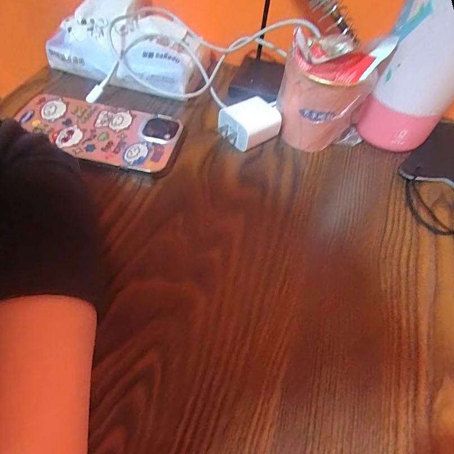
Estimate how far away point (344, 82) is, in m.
0.252
